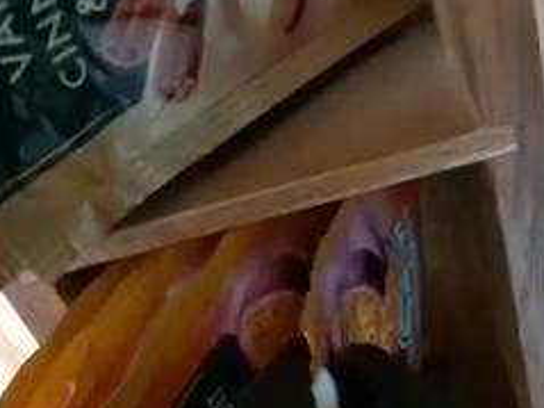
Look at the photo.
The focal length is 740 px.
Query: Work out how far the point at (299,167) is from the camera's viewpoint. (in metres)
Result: 0.110
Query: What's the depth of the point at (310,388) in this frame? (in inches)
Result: 3.4
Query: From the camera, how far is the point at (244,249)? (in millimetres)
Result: 112
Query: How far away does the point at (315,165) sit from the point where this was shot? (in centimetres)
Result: 10.9
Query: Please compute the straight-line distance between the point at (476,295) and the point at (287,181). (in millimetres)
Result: 77
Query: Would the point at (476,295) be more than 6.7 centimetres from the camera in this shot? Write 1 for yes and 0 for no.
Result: 1
